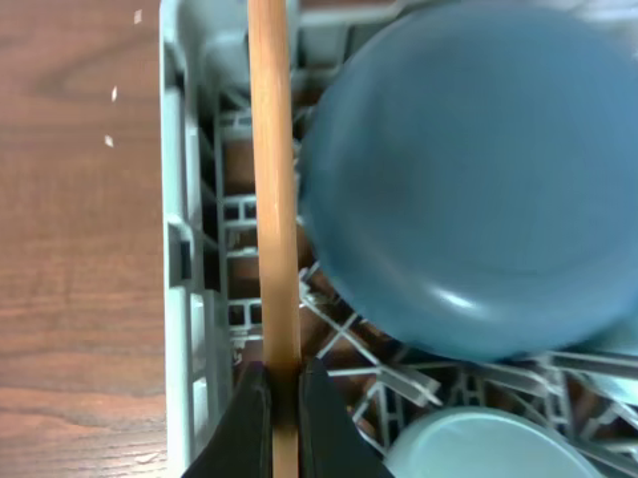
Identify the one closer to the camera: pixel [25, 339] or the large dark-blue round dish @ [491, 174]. the large dark-blue round dish @ [491, 174]
